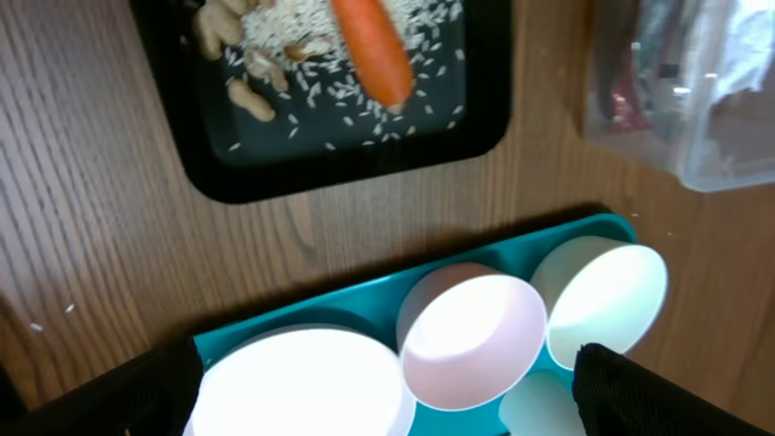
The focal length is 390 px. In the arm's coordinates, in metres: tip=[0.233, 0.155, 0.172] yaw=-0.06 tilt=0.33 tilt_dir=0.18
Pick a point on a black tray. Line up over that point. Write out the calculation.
Black tray: at (275, 167)
Spot straight below the gripper: (307, 187)
Gap right in the picture ≈ -0.016 m
Gap up in the picture ≈ 0.006 m
Picture right, in the arm's axes = (cos(yaw), sin(yaw)) = (cos(-0.06), sin(-0.06)) = (0.998, -0.060)
Picture up, in the arm's axes = (-sin(yaw), cos(yaw)) = (0.060, 0.998)
Move = gap right × picture right + gap up × picture up = -0.016 × (0.998, -0.060) + 0.006 × (0.060, 0.998) = (-0.016, 0.007) m
New position = tip + move = (0.233, 0.155) + (-0.016, 0.007) = (0.217, 0.162) m
Length of the move = √((-0.016)² + 0.007²) = 0.017 m
Lined up already (within 0.02 m)? 0.017 < 0.02, so yes
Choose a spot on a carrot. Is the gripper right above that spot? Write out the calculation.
Carrot: at (378, 53)
Spot straight below the gripper: (307, 187)
Gap right in the picture ≈ 0.042 m
Gap up in the picture ≈ 0.072 m
Picture right, in the arm's axes = (cos(yaw), sin(yaw)) = (cos(-0.06), sin(-0.06)) = (0.998, -0.060)
Picture up, in the arm's axes = (-sin(yaw), cos(yaw)) = (0.060, 0.998)
Move = gap right × picture right + gap up × picture up = 0.042 × (0.998, -0.060) + 0.072 × (0.060, 0.998) = (0.046, 0.069) m
New position = tip + move = (0.233, 0.155) + (0.046, 0.069) = (0.279, 0.224) m
Length of the move = √(0.046² + 0.069²) = 0.083 m
Lined up (within 0.02 m)? 0.083 ≥ 0.02, so no
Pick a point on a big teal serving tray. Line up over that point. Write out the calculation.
Big teal serving tray: at (361, 307)
Spot straight below the gripper: (307, 187)
Gap right in the picture ≈ 0.036 m
Gap up in the picture ≈ -0.106 m
Picture right, in the arm's axes = (cos(yaw), sin(yaw)) = (cos(-0.06), sin(-0.06)) = (0.998, -0.060)
Picture up, in the arm's axes = (-sin(yaw), cos(yaw)) = (0.060, 0.998)
Move = gap right × picture right + gap up × picture up = 0.036 × (0.998, -0.060) + (-0.106) × (0.060, 0.998) = (0.030, -0.108) m
New position = tip + move = (0.233, 0.155) + (0.030, -0.108) = (0.263, 0.047) m
Length of the move = √(0.030² + (-0.108)²) = 0.112 m
Lined up already (within 0.02 m)? 0.112 ≥ 0.02, so no
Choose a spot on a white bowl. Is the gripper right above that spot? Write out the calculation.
White bowl: at (598, 279)
Spot straight below the gripper: (307, 187)
Gap right in the picture ≈ 0.246 m
Gap up in the picture ≈ -0.108 m
Picture right, in the arm's axes = (cos(yaw), sin(yaw)) = (cos(-0.06), sin(-0.06)) = (0.998, -0.060)
Picture up, in the arm's axes = (-sin(yaw), cos(yaw)) = (0.060, 0.998)
Move = gap right × picture right + gap up × picture up = 0.246 × (0.998, -0.060) + (-0.108) × (0.060, 0.998) = (0.239, -0.123) m
New position = tip + move = (0.233, 0.155) + (0.239, -0.123) = (0.472, 0.032) m
Length of the move = √(0.239² + (-0.123)²) = 0.269 m
Lined up (within 0.02 m)? 0.269 ≥ 0.02, so no
